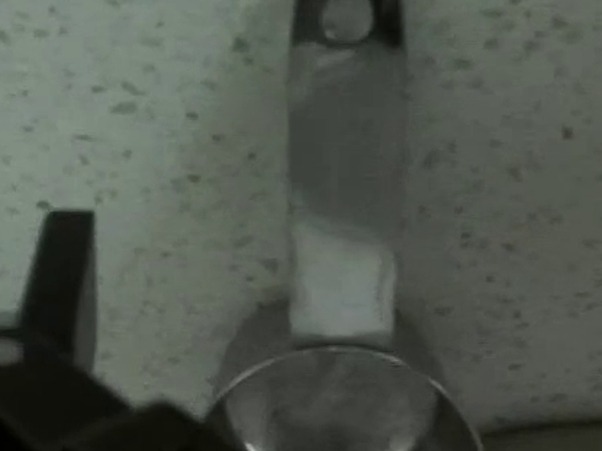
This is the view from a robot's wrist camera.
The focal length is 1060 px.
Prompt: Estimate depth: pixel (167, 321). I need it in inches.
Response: 9.2 in.

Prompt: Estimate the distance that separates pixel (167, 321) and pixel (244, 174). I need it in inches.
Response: 2.0 in.

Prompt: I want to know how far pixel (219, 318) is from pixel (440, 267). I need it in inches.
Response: 1.9 in.

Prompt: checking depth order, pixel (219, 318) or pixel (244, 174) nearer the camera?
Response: Pixel (244, 174).

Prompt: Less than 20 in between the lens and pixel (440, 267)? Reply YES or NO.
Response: YES.

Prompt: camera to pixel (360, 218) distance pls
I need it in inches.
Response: 7.1 in.

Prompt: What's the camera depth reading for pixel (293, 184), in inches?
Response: 7.0 in.

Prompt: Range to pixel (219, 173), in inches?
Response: 7.8 in.

